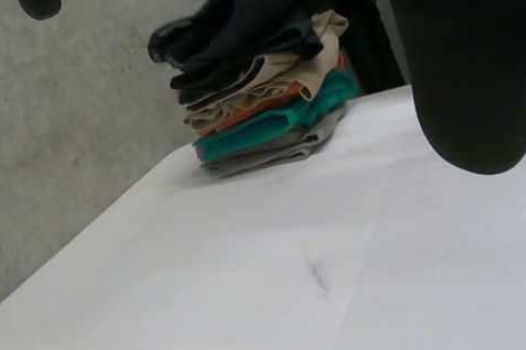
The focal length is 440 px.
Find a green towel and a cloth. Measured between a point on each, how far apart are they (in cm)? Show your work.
Green towel: pixel (266, 126), depth: about 59.5 cm
Cloth: pixel (297, 143), depth: about 60.0 cm
Difference across the image: about 4.9 cm
Depth difference = 60.0 - 59.5 = 0.5 cm
Straight-line distance = sqrt(difference across the image^2 + depth difference^2) = sqrt(4.9^2 + 0.5^2) = 4.9 cm
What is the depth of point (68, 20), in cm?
86.1
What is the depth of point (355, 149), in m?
0.554
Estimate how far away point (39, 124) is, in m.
0.764
